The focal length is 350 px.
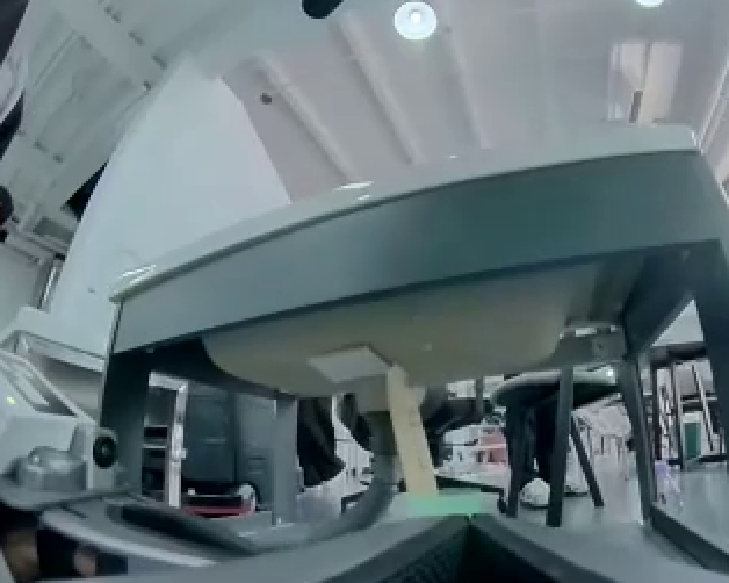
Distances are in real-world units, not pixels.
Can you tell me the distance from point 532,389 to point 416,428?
72.0cm

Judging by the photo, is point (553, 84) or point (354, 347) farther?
point (553, 84)

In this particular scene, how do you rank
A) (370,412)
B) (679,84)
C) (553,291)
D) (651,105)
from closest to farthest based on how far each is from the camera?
(553,291), (370,412), (679,84), (651,105)

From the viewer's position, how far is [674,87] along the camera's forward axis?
11.970 feet

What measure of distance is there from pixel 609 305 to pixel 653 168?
11.65 inches

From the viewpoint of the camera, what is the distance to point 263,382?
508 millimetres

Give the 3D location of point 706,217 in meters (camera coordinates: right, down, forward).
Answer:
(0.211, -0.059, 0.156)

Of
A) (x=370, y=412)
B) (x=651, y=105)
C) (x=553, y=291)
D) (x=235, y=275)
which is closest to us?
(x=553, y=291)

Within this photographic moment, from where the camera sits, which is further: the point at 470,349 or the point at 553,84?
the point at 553,84

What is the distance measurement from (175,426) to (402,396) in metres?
0.825

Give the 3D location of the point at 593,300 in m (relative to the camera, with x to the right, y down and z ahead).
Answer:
(0.311, 0.005, 0.417)

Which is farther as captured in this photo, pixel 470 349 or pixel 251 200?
pixel 251 200

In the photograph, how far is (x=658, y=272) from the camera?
0.885 feet

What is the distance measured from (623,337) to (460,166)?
391 mm

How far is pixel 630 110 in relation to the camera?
3.920 m

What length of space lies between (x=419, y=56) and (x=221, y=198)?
11.905ft

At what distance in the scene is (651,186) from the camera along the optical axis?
183mm

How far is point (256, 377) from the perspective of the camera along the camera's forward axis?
48.4 cm

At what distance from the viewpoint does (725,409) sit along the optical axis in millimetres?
139

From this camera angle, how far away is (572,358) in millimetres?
478

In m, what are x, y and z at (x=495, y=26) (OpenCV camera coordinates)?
(1.499, -3.689, 4.115)

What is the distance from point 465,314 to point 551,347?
138mm

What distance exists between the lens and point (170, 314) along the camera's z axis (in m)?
0.389
